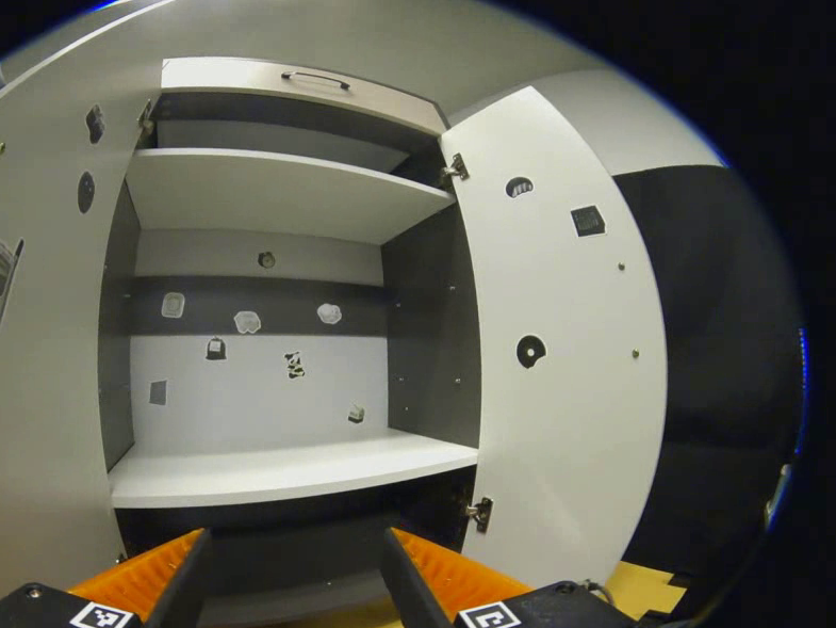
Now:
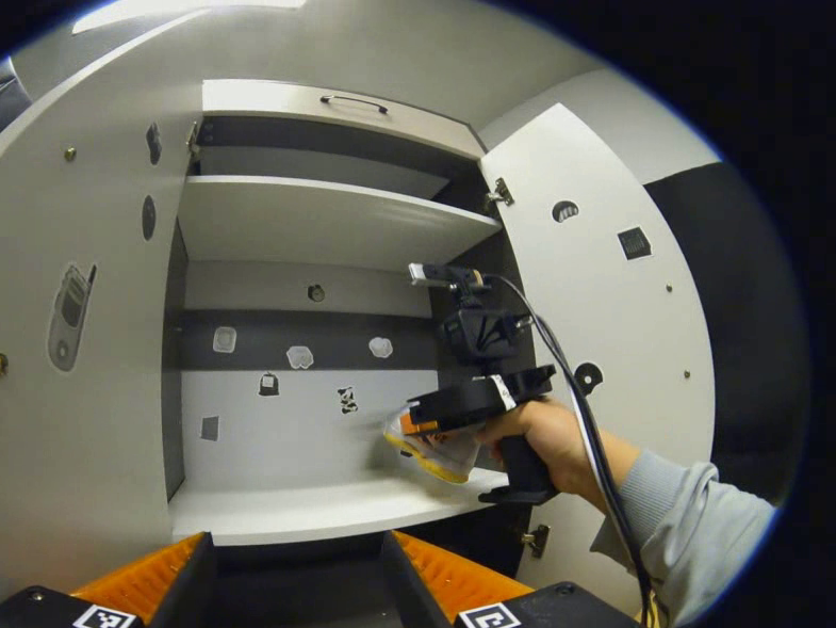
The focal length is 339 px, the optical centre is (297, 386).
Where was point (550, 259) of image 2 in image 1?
[500, 233]
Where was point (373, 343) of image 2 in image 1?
[321, 310]
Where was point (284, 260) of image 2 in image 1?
[236, 228]
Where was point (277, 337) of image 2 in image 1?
[225, 302]
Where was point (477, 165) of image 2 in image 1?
[437, 141]
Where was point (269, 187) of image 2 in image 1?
[218, 157]
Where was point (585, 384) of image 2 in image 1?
[527, 357]
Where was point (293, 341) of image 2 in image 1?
[241, 307]
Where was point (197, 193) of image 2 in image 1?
[148, 165]
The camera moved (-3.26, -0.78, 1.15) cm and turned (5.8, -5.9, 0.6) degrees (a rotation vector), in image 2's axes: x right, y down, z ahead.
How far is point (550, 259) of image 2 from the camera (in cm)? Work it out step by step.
Match in image 1: (500, 233)
Lens distortion: too large to triangulate
Depth ≈ 33.1 cm
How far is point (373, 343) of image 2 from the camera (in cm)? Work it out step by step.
Match in image 1: (321, 310)
Lens distortion: too large to triangulate
Depth ≈ 61.3 cm
